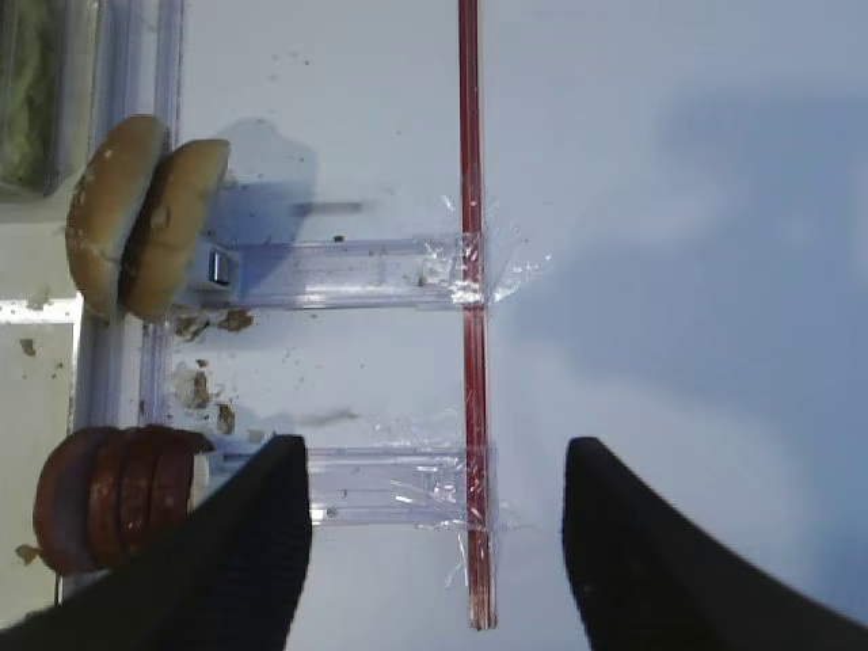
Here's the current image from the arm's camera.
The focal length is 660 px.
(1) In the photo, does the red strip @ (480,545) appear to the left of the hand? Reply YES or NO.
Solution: NO
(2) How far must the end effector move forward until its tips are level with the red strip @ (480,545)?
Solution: Approximately 15.5 cm.
